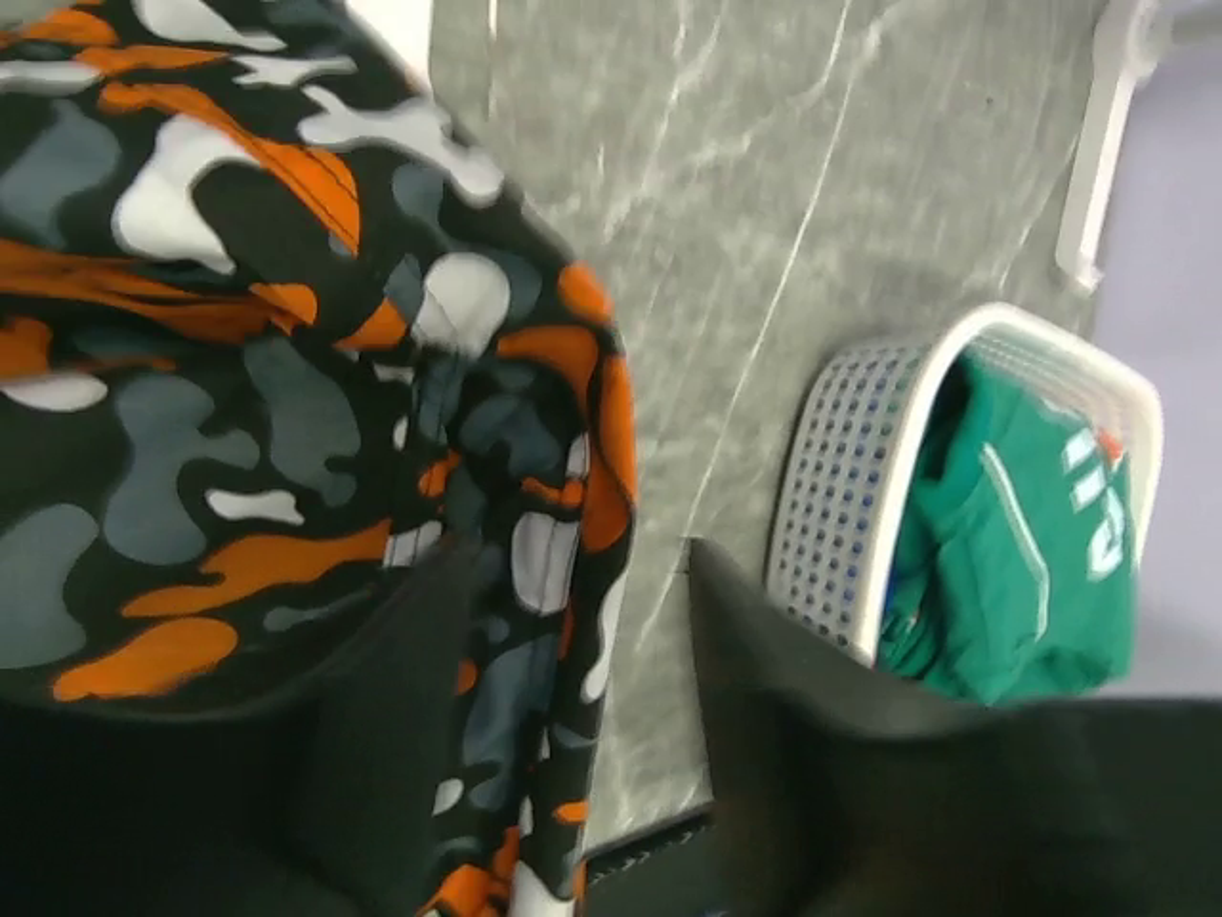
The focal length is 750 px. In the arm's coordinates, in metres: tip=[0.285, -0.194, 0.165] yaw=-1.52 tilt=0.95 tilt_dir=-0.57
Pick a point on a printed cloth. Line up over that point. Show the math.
Printed cloth: at (302, 352)
Where the gripper would land: (432, 498)
Gap right in the image ≈ -0.030 m
Gap up in the image ≈ 0.039 m
Image right, in the arm's axes = (cos(yaw), sin(yaw)) = (cos(-1.52), sin(-1.52)) = (0.051, -0.999)
Image up, in the arm's axes = (-sin(yaw), cos(yaw)) = (0.999, 0.051)
Move = gap right × image right + gap up × image up = -0.030 × (0.051, -0.999) + 0.039 × (0.999, 0.051) = (0.037, 0.032) m
Target = tip + move = (0.285, -0.194) + (0.037, 0.032) = (0.322, -0.162) m
Distance to move = √(0.037² + 0.032²) = 0.049 m
Lined up before the move (within 0.02 m)? 0.049 ≥ 0.02, so no
